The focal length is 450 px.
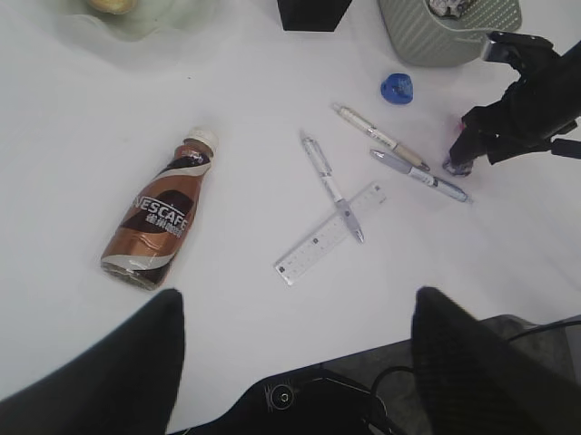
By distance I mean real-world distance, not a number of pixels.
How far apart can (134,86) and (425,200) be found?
364mm

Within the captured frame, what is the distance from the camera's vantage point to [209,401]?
0.42 meters

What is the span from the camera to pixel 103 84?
47.4cm

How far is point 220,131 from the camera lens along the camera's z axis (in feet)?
1.64

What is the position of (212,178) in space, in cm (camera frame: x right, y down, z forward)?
(-8.5, -2.5, 48.1)

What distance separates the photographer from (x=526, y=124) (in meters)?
0.42

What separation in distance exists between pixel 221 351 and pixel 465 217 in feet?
1.11

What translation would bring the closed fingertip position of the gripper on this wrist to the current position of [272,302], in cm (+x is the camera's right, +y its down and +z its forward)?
(-2.2, 7.2, 34.2)

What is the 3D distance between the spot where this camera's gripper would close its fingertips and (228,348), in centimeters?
34.2

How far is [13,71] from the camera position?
0.45 m

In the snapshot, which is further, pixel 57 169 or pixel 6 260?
pixel 57 169

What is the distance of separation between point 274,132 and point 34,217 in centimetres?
26.0

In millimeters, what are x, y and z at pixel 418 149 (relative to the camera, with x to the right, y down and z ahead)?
(163, -68, 575)

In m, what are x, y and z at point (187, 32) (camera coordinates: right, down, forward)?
(-0.121, -0.198, 0.522)

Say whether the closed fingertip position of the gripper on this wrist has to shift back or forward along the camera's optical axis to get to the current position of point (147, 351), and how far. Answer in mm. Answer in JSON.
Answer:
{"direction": "back", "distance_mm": 28}

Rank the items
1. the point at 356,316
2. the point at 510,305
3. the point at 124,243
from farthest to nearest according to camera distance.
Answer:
1. the point at 510,305
2. the point at 356,316
3. the point at 124,243

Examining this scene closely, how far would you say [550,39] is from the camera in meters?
0.71

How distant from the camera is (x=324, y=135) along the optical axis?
539 mm

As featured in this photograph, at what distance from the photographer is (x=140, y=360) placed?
0.292 ft

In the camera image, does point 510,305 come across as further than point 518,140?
Yes

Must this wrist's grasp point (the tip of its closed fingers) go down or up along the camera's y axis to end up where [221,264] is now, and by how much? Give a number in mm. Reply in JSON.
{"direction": "down", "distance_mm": 32}

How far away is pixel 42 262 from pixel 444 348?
16.02 inches

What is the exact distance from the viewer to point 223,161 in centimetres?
49.0

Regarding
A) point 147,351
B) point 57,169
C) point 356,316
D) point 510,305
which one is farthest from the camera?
point 510,305

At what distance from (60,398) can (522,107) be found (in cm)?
44.8

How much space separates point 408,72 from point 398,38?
0.155 feet

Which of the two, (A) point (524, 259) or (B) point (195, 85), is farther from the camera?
(A) point (524, 259)
